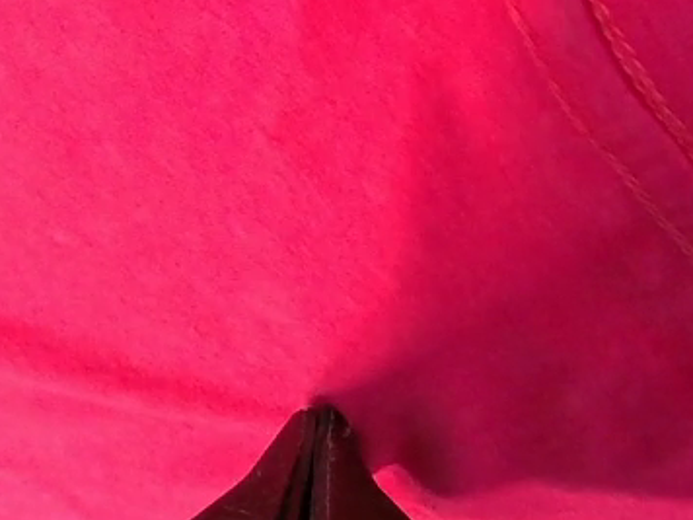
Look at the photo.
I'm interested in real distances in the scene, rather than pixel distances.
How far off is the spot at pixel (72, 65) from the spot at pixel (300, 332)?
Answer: approx. 0.06 meters
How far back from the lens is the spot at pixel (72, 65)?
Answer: approx. 0.12 meters
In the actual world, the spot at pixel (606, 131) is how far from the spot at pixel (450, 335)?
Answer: approx. 0.04 meters
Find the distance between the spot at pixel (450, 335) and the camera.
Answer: approx. 0.12 meters
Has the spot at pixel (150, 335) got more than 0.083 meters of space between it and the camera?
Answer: yes
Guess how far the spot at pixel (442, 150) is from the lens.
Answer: approx. 0.11 meters
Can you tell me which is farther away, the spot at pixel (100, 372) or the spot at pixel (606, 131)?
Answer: the spot at pixel (100, 372)
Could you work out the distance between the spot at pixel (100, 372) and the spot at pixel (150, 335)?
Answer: approx. 0.02 meters
